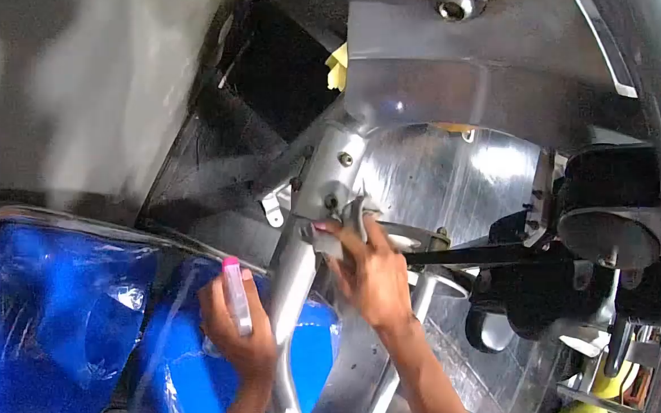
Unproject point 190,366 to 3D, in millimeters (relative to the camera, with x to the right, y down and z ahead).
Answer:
(-249, 291, 546)

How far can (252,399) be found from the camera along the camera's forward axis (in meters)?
0.318

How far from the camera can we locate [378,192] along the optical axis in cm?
127.4

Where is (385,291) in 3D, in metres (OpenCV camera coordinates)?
(0.064, 0.093, 0.378)

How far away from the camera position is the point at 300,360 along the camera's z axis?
618 millimetres

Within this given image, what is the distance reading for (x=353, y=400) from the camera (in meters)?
1.128

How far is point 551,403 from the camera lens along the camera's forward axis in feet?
5.684

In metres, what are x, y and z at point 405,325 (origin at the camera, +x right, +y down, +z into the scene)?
(0.089, 0.130, 0.370)

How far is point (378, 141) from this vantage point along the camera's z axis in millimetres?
1276

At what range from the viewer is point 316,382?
2.091 feet

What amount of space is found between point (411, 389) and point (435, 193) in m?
1.129

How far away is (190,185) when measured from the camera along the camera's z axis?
98.6 cm

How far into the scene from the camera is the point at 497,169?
5.069 feet
